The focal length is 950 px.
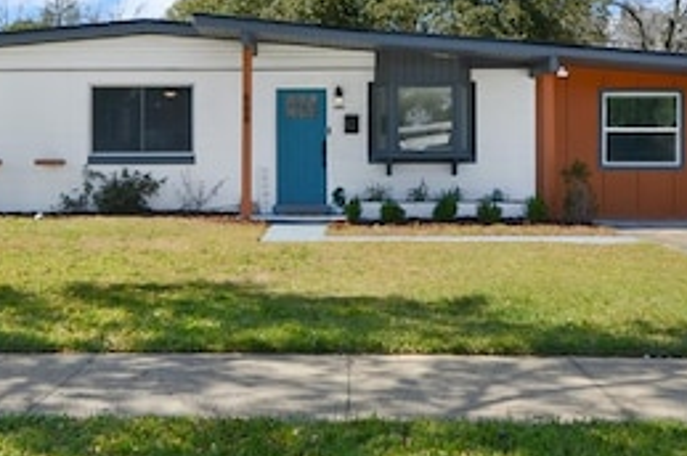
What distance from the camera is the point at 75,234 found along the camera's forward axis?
12.9 m

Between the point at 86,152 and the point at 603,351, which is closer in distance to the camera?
the point at 603,351

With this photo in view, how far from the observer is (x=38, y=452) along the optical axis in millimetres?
4051

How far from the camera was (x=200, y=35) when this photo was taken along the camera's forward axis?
1581 cm

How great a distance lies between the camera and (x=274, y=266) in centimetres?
992

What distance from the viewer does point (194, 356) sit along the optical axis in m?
5.90

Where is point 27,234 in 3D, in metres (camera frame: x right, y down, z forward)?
(-4.33, 0.08, 12.82)

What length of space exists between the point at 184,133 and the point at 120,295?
871cm

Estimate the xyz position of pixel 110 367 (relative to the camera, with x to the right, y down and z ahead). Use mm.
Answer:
(-1379, 813, 5594)

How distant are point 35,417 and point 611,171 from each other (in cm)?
1371

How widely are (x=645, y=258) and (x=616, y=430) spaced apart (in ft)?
22.2

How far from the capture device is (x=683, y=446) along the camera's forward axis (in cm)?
425

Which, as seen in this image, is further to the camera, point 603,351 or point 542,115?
point 542,115

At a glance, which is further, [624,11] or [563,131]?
[624,11]

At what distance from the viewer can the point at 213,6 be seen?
30.9m

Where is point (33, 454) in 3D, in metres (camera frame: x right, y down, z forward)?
(-1.31, 0.95, 4.02)

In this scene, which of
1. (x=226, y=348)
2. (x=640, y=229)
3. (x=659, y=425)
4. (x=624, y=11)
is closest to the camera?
(x=659, y=425)

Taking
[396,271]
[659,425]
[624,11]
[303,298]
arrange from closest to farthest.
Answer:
[659,425]
[303,298]
[396,271]
[624,11]

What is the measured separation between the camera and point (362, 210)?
51.0ft

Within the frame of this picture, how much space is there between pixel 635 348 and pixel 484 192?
10.1 meters

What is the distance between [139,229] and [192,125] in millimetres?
3198

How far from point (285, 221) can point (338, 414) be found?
10833 millimetres

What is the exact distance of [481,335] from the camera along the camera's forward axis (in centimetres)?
644
